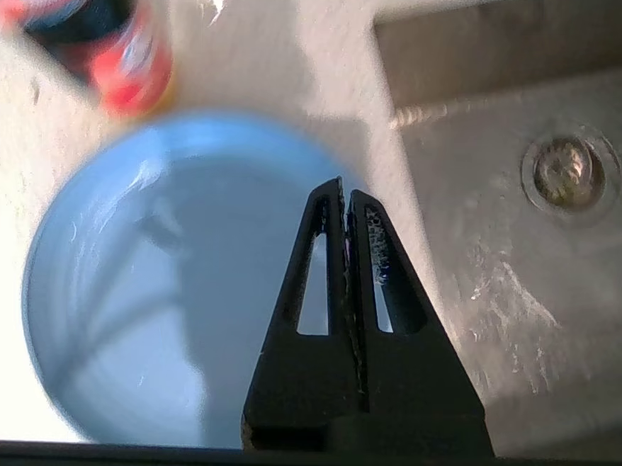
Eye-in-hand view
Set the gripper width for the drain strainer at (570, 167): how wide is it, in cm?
6.7 cm

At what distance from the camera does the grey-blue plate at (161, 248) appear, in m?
0.270 m

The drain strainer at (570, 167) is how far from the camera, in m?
0.305 m

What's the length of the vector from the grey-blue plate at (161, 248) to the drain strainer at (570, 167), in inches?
10.6 in

